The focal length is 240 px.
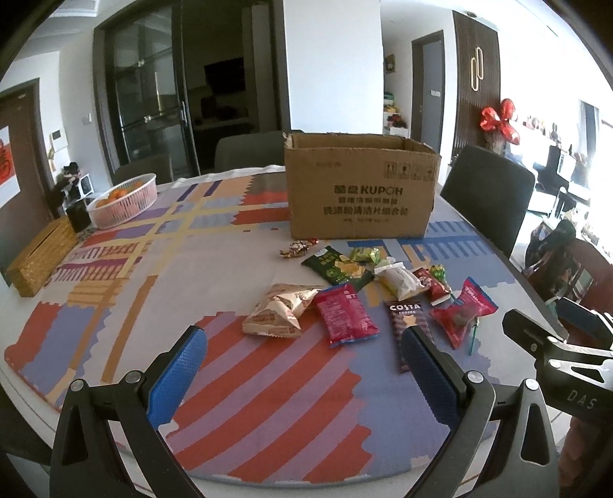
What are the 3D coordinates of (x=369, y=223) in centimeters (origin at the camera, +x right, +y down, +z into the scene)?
(10.2, -5.8, 35.6)

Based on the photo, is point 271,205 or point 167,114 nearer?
point 271,205

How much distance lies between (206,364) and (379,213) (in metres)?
0.310

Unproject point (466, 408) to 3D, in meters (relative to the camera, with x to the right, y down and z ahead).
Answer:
(0.049, 0.044, 0.047)

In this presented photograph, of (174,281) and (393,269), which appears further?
(174,281)

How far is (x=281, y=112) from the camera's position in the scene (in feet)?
4.107

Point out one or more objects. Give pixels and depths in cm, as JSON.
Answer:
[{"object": "green chip bag", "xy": [337, 268], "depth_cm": 30.8}, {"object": "brown Costa packet", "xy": [402, 313], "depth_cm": 24.4}, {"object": "red cookie packet", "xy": [464, 310], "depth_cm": 21.2}, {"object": "open cardboard box", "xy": [360, 191], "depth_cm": 32.1}, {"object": "patterned cloth", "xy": [267, 402], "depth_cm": 18.4}, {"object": "beige bag", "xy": [276, 310], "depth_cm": 22.8}]

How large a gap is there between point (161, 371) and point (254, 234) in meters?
0.352

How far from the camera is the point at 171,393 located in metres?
0.066

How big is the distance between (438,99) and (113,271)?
3848 mm

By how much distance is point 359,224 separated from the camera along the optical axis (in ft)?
1.172

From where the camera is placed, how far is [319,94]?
117.9cm

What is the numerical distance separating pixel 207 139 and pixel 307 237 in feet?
11.318

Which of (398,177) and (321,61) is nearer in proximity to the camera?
(398,177)

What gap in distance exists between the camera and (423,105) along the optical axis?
103.89 inches

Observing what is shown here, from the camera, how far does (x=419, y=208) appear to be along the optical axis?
0.333 m

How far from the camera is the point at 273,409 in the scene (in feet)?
0.581

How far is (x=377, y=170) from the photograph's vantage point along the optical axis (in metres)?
0.299
